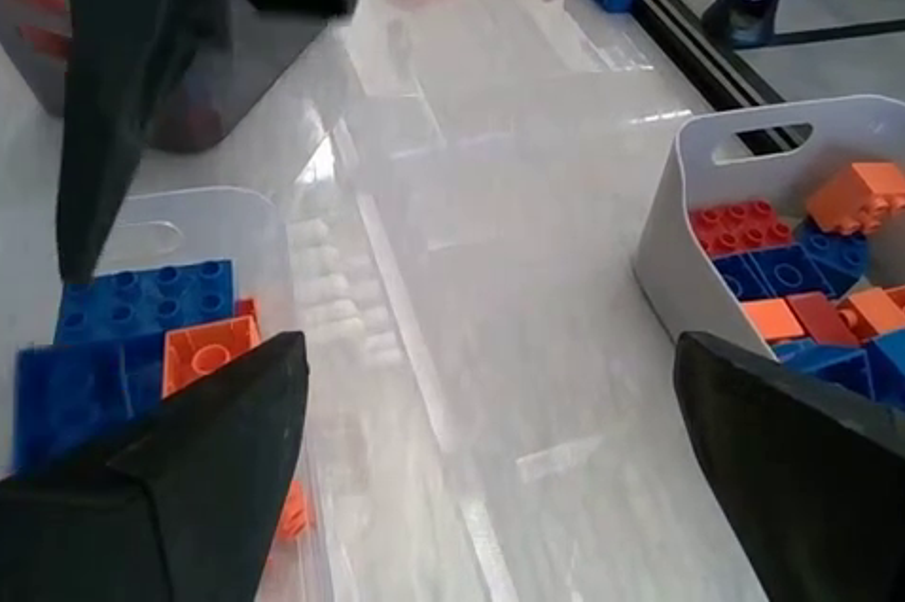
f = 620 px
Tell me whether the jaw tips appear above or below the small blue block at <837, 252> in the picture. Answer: below
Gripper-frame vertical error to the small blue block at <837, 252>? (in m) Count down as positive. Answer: 0.048
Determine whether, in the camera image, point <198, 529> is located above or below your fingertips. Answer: below
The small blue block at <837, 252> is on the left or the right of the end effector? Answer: right
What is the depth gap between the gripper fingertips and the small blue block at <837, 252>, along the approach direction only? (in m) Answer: 0.196
